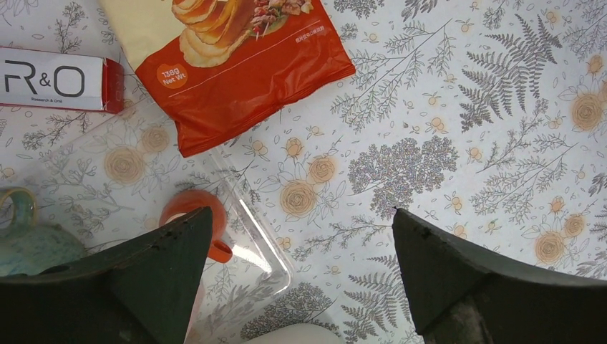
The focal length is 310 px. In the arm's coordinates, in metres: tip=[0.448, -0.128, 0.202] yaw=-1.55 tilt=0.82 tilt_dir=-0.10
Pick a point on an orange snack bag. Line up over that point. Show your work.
Orange snack bag: at (228, 57)
Going straight down, the gripper lands at: (281, 181)
Gap right in the image: about -0.051 m
Gap up in the image: about 0.122 m
Image right, in the arm's axes = (cos(yaw), sin(yaw)) = (cos(-1.55), sin(-1.55)) = (0.021, -1.000)
Image up, in the arm's axes = (-sin(yaw), cos(yaw)) = (1.000, 0.021)
Move = gap right * image right + gap up * image up = -0.051 * (0.021, -1.000) + 0.122 * (1.000, 0.021) = (0.121, 0.054) m
Goal = tip + move = (0.448, -0.128) + (0.121, 0.054) = (0.569, -0.074) m
Distance to move = sqrt(0.121^2 + 0.054^2) = 0.133 m
Already lined up (within 0.02 m)? 0.133 >= 0.02, so no
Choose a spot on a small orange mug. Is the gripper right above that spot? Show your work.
Small orange mug: at (190, 200)
Going straight down, the gripper lands at: (281, 181)
Gap right in the image: about -0.088 m
Gap up in the image: about -0.013 m
Image right, in the arm's axes = (cos(yaw), sin(yaw)) = (cos(-1.55), sin(-1.55)) = (0.021, -1.000)
Image up, in the arm's axes = (-sin(yaw), cos(yaw)) = (1.000, 0.021)
Move = gap right * image right + gap up * image up = -0.088 * (0.021, -1.000) + (-0.013) * (1.000, 0.021) = (-0.015, 0.088) m
Goal = tip + move = (0.448, -0.128) + (-0.015, 0.088) = (0.433, -0.040) m
Distance to move = sqrt((-0.015)^2 + 0.088^2) = 0.089 m
Lined up (within 0.02 m)? 0.089 >= 0.02, so no
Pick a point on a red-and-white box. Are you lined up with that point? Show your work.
Red-and-white box: at (56, 80)
Going straight down, the gripper lands at: (281, 181)
Gap right in the image: about -0.193 m
Gap up in the image: about 0.093 m
Image right, in the arm's axes = (cos(yaw), sin(yaw)) = (cos(-1.55), sin(-1.55)) = (0.021, -1.000)
Image up, in the arm's axes = (-sin(yaw), cos(yaw)) = (1.000, 0.021)
Move = gap right * image right + gap up * image up = -0.193 * (0.021, -1.000) + 0.093 * (1.000, 0.021) = (0.089, 0.195) m
Goal = tip + move = (0.448, -0.128) + (0.089, 0.195) = (0.537, 0.067) m
Distance to move = sqrt(0.089^2 + 0.195^2) = 0.214 m
Lined up (within 0.02 m)? 0.214 >= 0.02, so no
